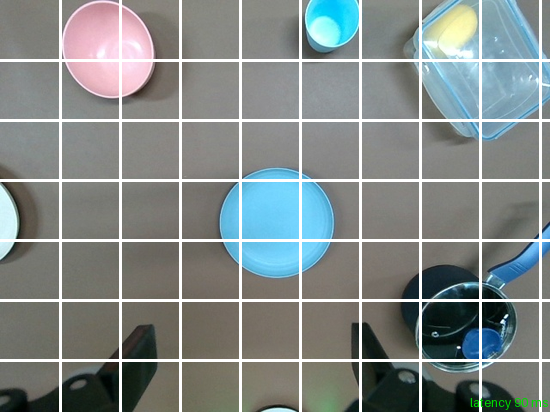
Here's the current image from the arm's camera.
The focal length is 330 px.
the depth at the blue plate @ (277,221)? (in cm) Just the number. 60.0
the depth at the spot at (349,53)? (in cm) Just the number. 54.3
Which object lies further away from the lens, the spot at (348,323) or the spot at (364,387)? spot at (348,323)
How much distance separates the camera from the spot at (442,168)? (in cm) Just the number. 58.2
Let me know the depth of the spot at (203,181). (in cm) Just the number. 58.9
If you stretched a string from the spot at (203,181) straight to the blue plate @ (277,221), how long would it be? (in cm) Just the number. 15.0
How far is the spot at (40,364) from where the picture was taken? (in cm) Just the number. 66.4
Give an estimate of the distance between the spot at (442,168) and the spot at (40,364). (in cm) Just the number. 86.2
